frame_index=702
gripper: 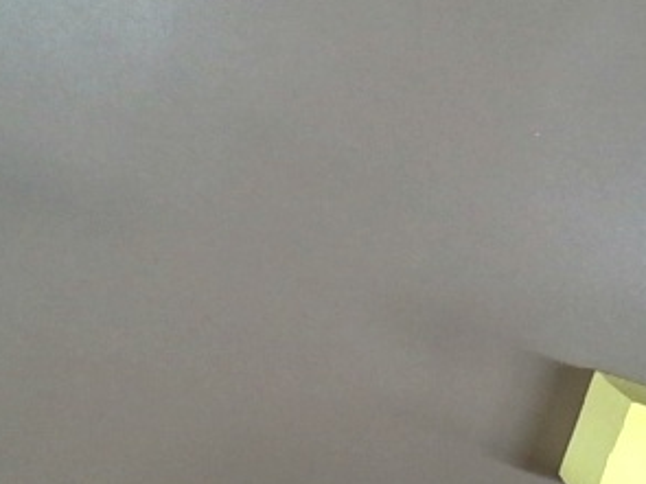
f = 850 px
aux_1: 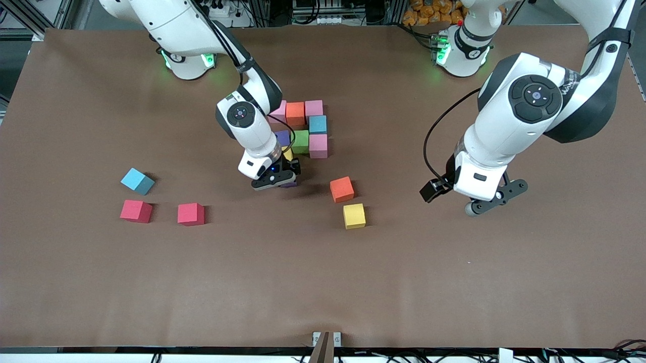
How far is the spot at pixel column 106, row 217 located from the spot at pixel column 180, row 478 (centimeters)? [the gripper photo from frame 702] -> Approximately 15.0 cm.
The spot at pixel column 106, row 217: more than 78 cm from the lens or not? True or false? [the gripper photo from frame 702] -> False.
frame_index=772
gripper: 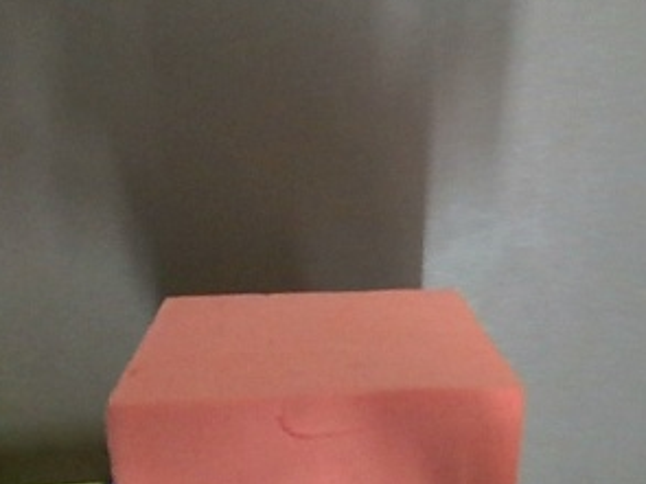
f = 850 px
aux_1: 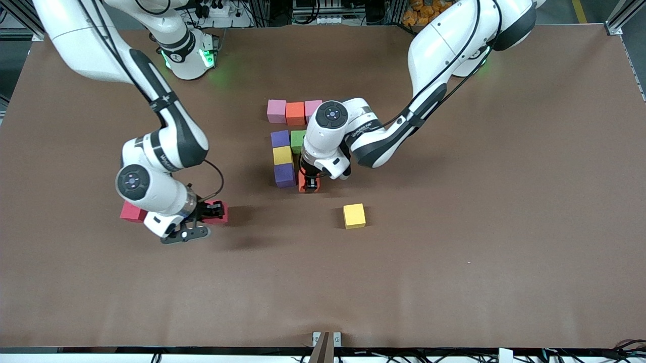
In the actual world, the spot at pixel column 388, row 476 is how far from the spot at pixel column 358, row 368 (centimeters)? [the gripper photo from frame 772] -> Approximately 1.7 cm.
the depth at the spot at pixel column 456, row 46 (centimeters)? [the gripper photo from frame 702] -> Roughly 44.8 cm from the viewpoint.
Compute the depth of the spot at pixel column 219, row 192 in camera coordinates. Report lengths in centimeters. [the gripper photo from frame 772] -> Maybe 20.7 cm.
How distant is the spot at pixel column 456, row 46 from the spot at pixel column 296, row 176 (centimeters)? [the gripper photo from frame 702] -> Approximately 10.9 cm.
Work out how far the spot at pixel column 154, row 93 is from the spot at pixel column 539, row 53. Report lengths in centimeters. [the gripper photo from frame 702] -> The distance is about 20.6 cm.
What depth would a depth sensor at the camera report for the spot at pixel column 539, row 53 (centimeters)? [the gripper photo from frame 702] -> 44.7 cm, roughly.
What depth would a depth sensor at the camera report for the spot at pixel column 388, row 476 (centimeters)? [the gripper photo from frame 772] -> Somewhere near 12.6 cm.
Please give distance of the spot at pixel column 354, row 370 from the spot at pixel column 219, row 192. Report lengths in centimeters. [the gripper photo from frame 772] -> 8.7 cm or so.
